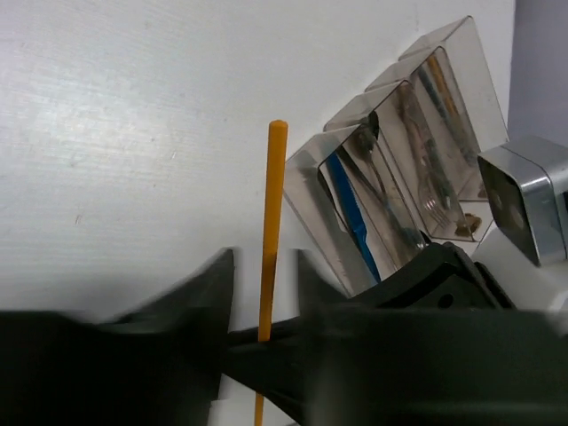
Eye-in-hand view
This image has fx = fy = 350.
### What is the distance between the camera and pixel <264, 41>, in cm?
Around 31.6 centimetres.

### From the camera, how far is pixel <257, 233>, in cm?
The depth is 32.1 centimetres.

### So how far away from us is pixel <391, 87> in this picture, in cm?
Maybe 36.4 centimetres.

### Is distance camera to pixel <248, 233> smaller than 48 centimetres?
yep

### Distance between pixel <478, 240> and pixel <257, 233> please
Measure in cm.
Looks like 29.0 centimetres.

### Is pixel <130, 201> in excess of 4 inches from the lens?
yep

